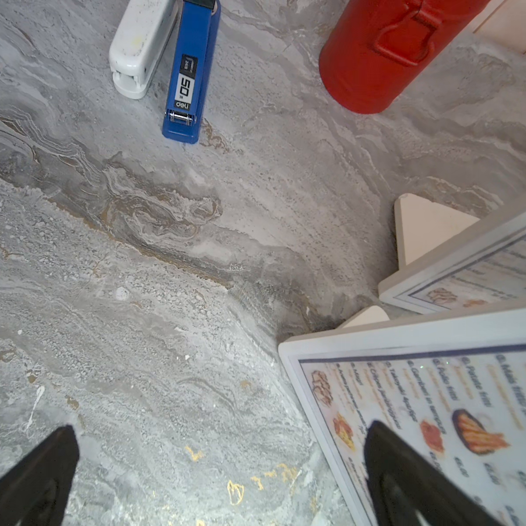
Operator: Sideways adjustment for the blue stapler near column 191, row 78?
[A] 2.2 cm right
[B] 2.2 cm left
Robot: B
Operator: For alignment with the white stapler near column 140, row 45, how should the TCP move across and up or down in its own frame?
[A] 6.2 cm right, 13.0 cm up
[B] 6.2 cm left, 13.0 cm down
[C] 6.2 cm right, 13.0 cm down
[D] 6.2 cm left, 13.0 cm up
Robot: D
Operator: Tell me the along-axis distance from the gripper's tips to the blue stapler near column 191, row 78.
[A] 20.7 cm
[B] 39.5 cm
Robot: A
